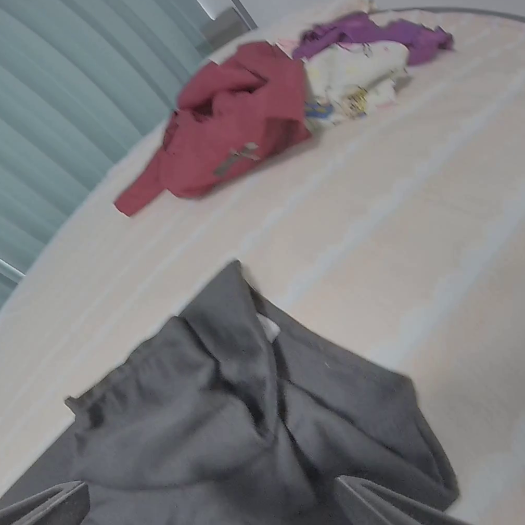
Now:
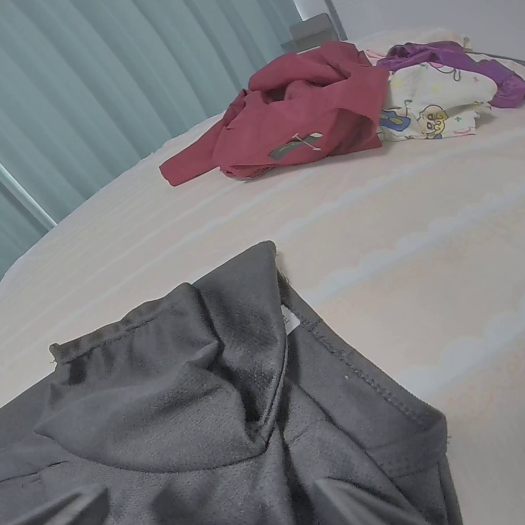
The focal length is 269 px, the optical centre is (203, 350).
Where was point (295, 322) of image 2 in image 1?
[274, 328]
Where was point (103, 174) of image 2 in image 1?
[55, 213]
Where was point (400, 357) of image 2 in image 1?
[366, 336]
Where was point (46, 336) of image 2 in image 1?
[51, 389]
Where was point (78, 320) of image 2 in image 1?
[78, 367]
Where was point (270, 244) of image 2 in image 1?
[236, 263]
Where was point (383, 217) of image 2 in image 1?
[327, 211]
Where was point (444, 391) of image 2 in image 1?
[408, 355]
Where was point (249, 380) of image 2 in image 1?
[249, 388]
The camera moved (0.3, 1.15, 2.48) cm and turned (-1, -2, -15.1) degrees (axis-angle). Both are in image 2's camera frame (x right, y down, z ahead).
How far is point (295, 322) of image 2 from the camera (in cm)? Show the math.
Match in image 1: (274, 328)
Lens distortion: small
With the camera's turn undone = (274, 328) rotated by (1, 2, 15.1) degrees = (288, 344)
Parallax in y = 344 - 322 = 22 px
Pixels from centre = 344 - 350 = -6 px
Depth = (focal length · move down - pixels from centre · move ahead) / parallax = (269 · 1.15 - (-6) · 2.48) / 22 = (309.35 - (-14.88)) / 22 = 324.23 / 22 = 14.7 cm
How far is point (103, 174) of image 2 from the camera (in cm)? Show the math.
Match in image 1: (55, 213)
Lens distortion: too large to triangulate
Estimated depth ≈ 126.4 cm
